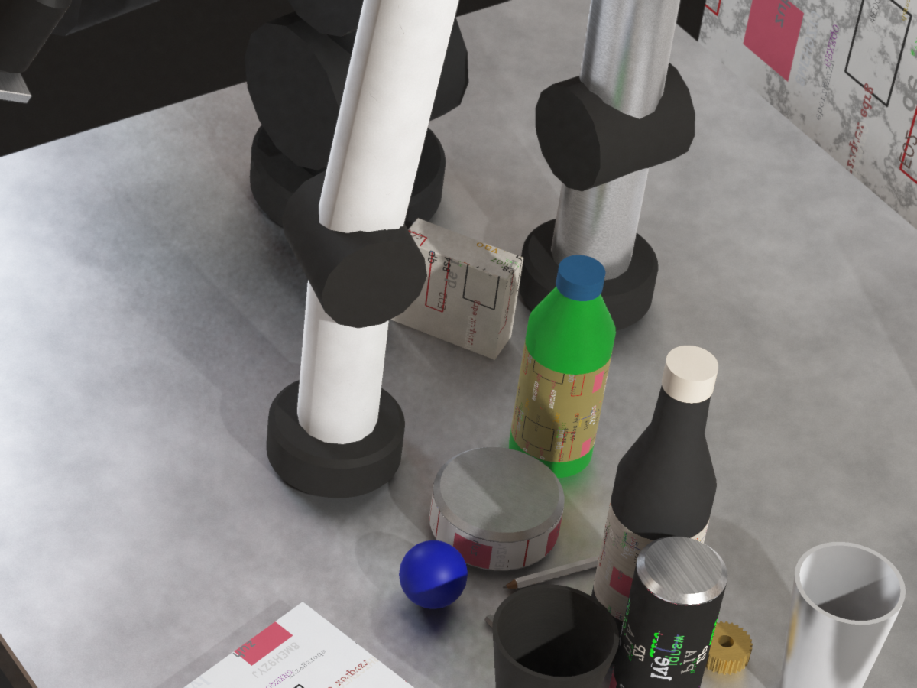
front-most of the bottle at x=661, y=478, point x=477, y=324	bottle at x=661, y=478
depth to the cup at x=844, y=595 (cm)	155
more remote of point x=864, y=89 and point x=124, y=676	point x=864, y=89
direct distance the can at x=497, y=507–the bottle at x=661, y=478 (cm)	17
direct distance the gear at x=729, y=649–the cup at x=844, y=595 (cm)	8
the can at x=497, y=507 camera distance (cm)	162
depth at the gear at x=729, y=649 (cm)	158
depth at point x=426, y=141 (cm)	189
